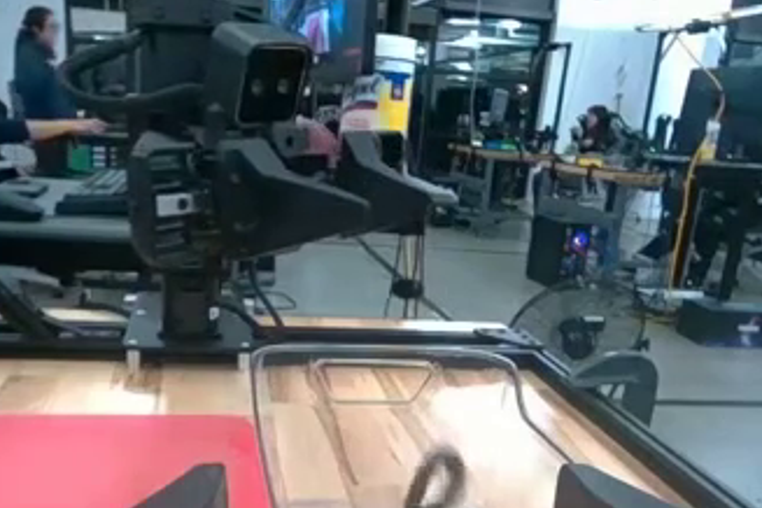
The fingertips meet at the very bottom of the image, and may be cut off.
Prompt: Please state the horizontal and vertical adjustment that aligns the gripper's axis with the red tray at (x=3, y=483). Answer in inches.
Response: It's 7.9 inches to the left and 6.5 inches down.

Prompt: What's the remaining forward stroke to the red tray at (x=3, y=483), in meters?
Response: 0.294 meters in the pointing direction.

